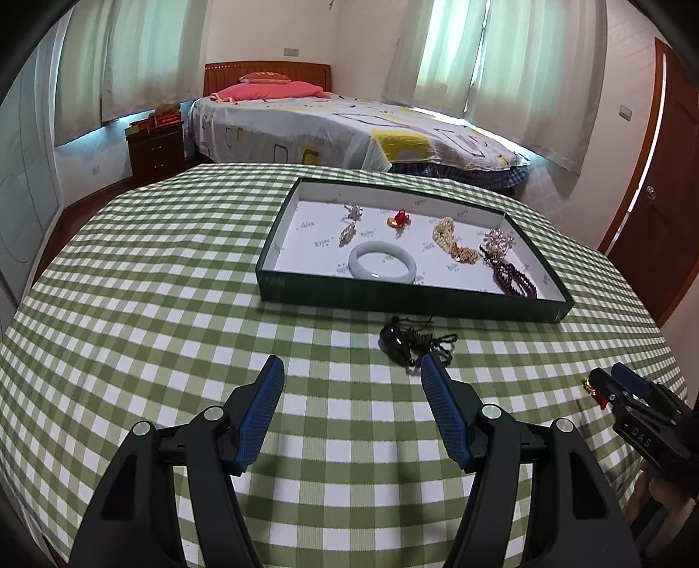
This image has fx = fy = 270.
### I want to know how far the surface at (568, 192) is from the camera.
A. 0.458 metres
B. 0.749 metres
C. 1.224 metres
C.

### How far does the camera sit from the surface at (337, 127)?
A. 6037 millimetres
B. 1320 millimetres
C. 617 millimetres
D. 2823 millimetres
C.

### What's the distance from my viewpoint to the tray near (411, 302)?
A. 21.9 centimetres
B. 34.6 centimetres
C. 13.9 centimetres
A.

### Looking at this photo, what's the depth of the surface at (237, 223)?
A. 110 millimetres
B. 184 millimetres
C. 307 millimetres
C.

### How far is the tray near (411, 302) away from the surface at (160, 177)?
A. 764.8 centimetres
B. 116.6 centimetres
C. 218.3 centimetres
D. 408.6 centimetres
C.

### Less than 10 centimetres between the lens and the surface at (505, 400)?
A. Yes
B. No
B.

